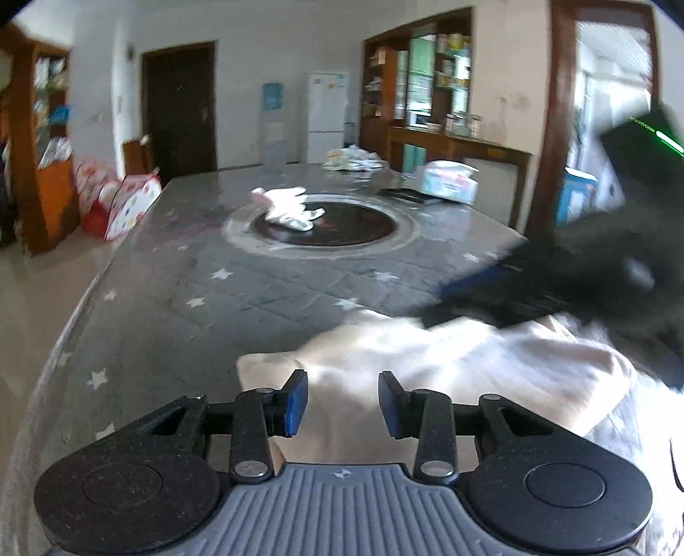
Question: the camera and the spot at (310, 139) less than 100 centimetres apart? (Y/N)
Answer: N.

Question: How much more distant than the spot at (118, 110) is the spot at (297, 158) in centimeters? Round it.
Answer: Approximately 160 centimetres.

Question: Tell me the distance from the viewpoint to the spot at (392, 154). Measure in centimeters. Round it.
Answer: Approximately 220 centimetres.

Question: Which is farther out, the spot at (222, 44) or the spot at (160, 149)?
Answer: The spot at (160, 149).

